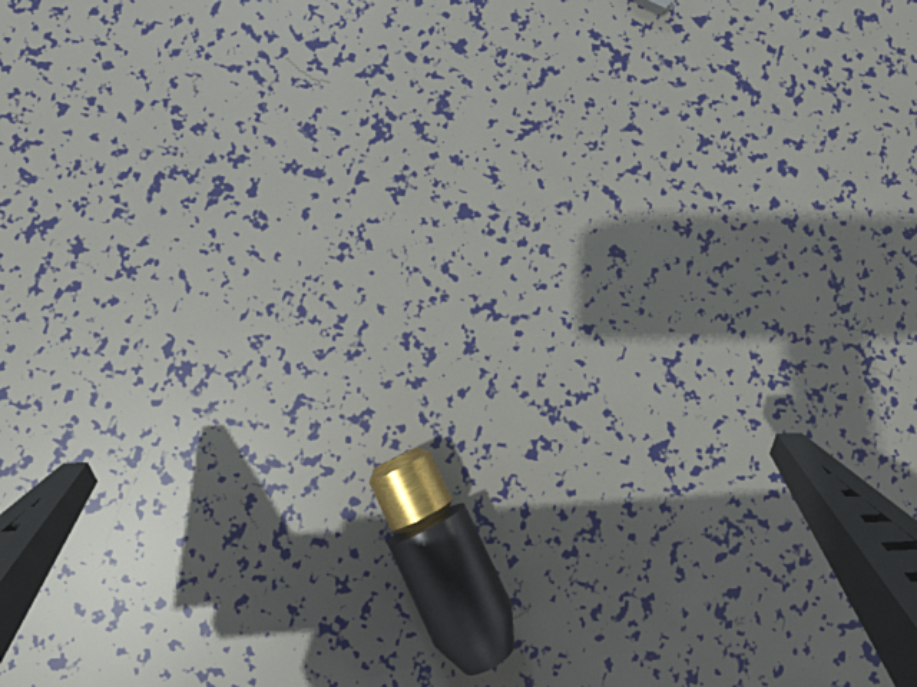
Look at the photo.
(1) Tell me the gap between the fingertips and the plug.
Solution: 0.024 m
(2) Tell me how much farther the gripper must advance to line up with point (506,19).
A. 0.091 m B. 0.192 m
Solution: A
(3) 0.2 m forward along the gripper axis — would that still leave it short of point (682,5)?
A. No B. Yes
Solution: A
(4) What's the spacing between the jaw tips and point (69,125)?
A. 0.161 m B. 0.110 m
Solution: B
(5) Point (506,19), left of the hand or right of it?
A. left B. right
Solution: B
